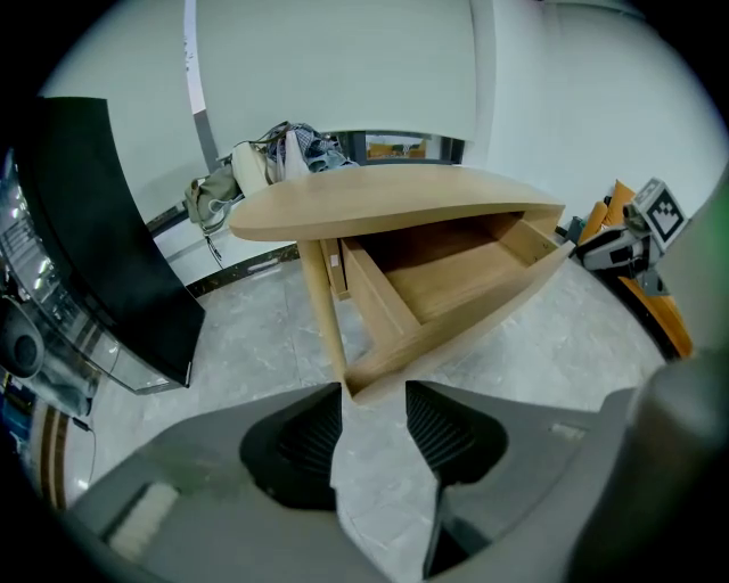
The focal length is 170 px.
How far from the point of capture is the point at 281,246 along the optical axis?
2.742 ft

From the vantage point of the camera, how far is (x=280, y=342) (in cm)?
55.5

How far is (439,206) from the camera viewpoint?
0.489 ft

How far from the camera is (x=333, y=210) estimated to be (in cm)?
15.3

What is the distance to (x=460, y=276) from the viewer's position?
247 millimetres

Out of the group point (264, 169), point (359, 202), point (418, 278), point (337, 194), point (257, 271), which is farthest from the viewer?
point (257, 271)

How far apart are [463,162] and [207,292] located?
6.625ft

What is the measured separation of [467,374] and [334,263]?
49.4 cm

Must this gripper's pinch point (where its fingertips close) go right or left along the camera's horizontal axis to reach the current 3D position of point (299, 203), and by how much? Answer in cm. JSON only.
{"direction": "left", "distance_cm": 9.2}

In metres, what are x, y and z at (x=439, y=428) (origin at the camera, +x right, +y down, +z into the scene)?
(0.032, 0.061, 0.062)

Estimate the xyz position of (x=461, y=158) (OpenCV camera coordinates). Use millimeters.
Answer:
(766, -1099, 1080)

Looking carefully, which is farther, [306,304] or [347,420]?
[306,304]

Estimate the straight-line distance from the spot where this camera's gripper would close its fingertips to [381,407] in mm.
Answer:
380

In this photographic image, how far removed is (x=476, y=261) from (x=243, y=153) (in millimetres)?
902

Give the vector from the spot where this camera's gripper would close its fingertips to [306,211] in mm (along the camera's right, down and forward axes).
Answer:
(-70, -137, 49)

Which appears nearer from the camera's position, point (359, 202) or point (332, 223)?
point (332, 223)

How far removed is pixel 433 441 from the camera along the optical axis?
0.213ft

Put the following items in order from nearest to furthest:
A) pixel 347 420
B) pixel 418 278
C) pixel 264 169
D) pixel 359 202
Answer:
pixel 359 202
pixel 418 278
pixel 347 420
pixel 264 169

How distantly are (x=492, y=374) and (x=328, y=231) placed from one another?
0.590m

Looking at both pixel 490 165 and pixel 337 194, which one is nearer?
pixel 337 194

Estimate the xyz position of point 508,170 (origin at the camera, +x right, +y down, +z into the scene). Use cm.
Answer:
(122.6, -107.6, 104.6)

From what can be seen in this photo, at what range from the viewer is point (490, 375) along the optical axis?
0.427 metres

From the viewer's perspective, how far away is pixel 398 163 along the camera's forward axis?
1.041 m

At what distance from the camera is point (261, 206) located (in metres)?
0.208

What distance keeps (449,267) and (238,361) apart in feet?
2.278

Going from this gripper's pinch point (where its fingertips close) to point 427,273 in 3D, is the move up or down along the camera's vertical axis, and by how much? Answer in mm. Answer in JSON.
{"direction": "up", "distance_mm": 83}

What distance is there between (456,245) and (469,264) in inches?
2.11
